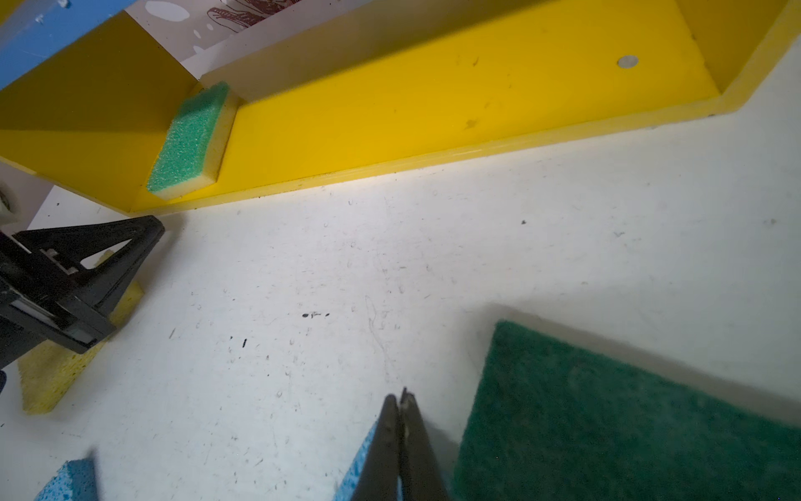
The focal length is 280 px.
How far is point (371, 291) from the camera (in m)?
0.177
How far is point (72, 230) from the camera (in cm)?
22.1
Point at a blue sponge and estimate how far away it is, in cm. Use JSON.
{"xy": [76, 470], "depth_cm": 19.8}
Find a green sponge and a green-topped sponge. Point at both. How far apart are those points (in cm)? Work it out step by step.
Green sponge: pixel (582, 426), depth ≈ 10.3 cm
Green-topped sponge: pixel (190, 157), depth ≈ 26.3 cm
Offset in the image plane ≈ 29.8 cm
Depth offset = 26.3 - 10.3 = 16.0 cm
Straight-line distance = √(offset in the image plane² + depth offset²) = √(29.8² + 16.0²) = 33.8 cm
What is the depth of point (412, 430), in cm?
7.5
